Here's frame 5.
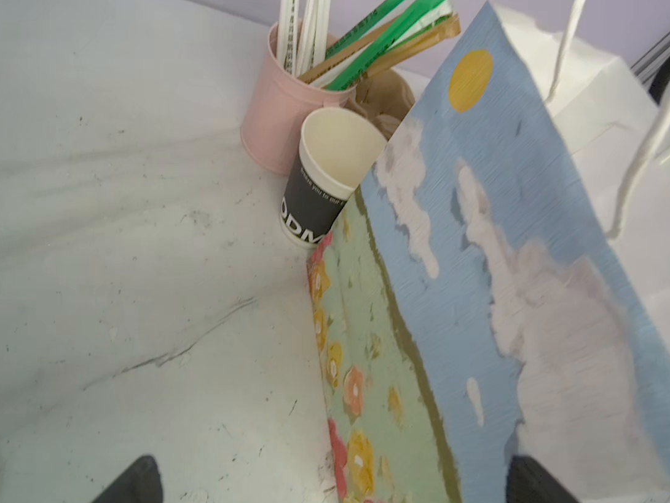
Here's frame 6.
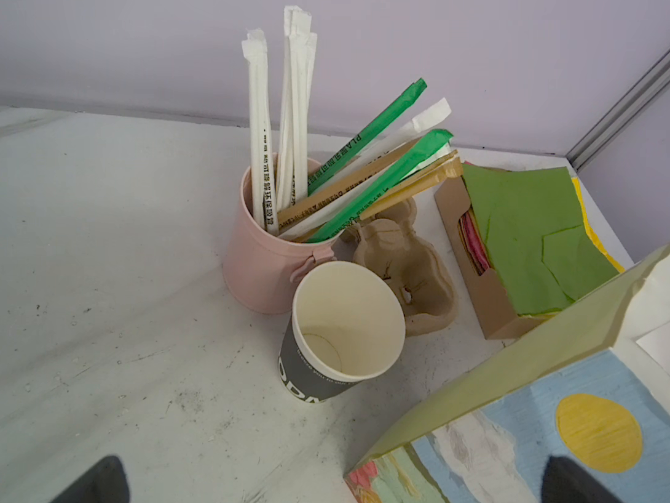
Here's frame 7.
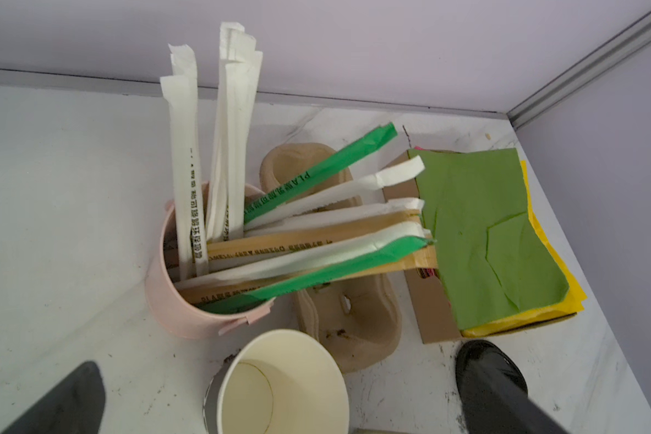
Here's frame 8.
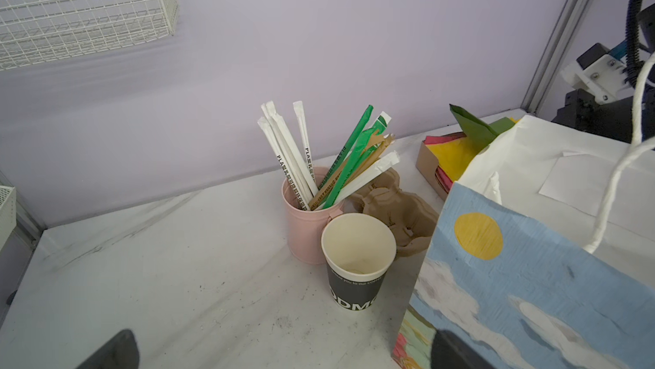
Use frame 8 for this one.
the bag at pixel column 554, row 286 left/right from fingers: Right: 15.0 centimetres
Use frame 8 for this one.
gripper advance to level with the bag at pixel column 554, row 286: 5.8 centimetres
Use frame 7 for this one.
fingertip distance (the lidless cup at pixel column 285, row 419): 23.7 centimetres
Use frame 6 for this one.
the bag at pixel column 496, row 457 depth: 20.3 centimetres
